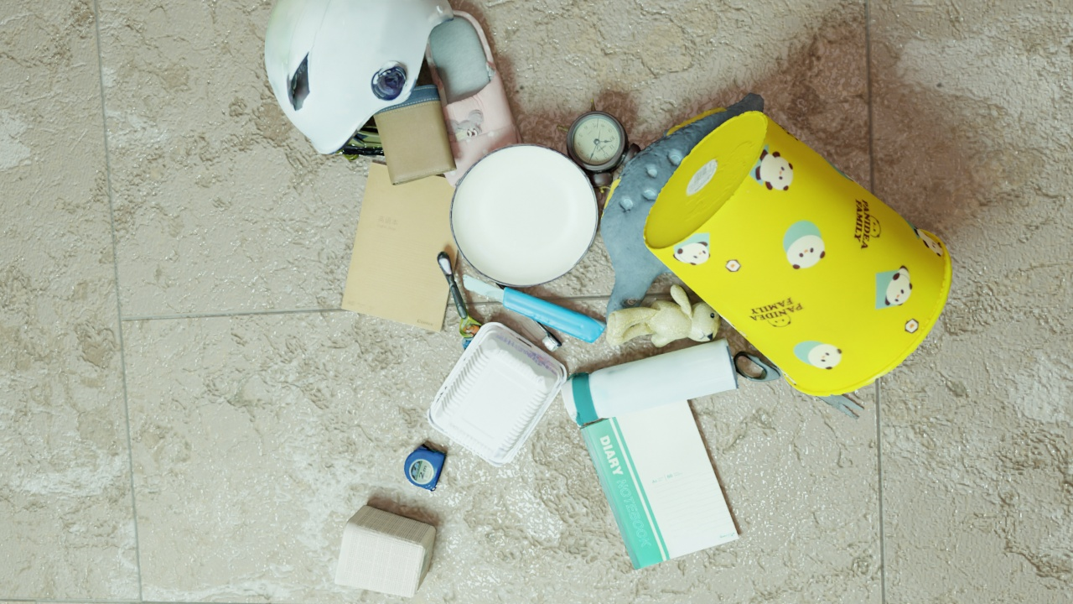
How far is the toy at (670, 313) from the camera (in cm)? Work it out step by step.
Opposite edges: (605, 330), (720, 317)
Physical size parallel to the image plane ≈ 14.7 cm
Apparent size = √((720 - 605)² + (330 - 317)²) = 116 px
Focal length ≈ 770 px
Depth = focal length × physical size / apparent size = 770 × 14.7 / 116 = 97.6 cm
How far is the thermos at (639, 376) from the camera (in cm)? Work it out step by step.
Opposite edges: (564, 403), (733, 363)
Physical size parallel to the image plane ≈ 22.7 cm
Apparent size = √((733 - 564)² + (403 - 363)²) = 174 px
Depth = focal length × physical size / apparent size = 770 × 22.7 / 174 = 100.5 cm
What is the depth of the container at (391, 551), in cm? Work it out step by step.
Opposite edges: (341, 543), (430, 562)
Physical size parallel to the image plane ≈ 12.5 cm
Apparent size = √((430 - 341)² + (562 - 543)²) = 91 px
Depth = focal length × physical size / apparent size = 770 × 12.5 / 91 = 105.8 cm
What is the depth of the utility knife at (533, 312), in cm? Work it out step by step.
Opposite edges: (462, 278), (601, 334)
Physical size parallel to the image plane ≈ 20.0 cm
Apparent size = √((601 - 462)² + (334 - 278)²) = 150 px
Depth = focal length × physical size / apparent size = 770 × 20.0 / 150 = 102.7 cm
